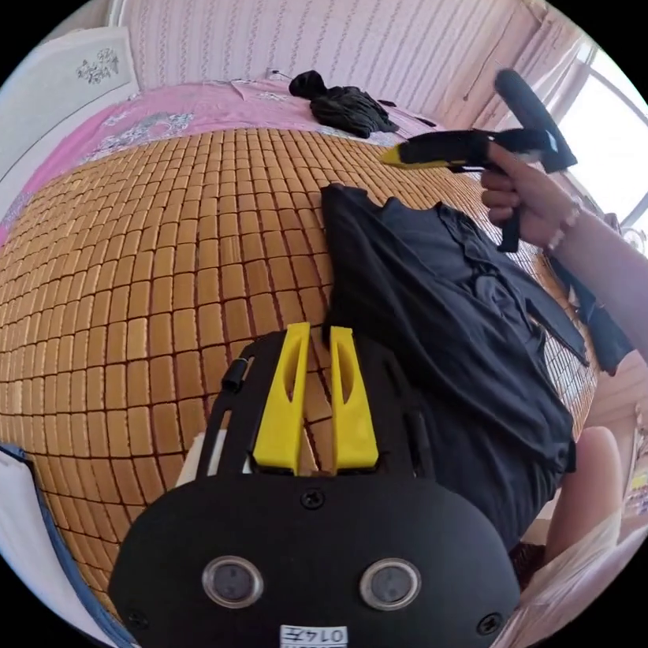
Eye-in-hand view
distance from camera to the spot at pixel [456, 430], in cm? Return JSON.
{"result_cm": 16.9}

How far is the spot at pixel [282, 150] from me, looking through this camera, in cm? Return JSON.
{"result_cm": 31.0}

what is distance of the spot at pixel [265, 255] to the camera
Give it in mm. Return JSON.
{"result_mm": 207}

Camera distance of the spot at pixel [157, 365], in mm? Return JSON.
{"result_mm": 140}

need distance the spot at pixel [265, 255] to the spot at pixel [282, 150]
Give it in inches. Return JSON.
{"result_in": 10.0}

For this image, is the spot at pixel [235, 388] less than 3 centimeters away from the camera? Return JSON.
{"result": false}

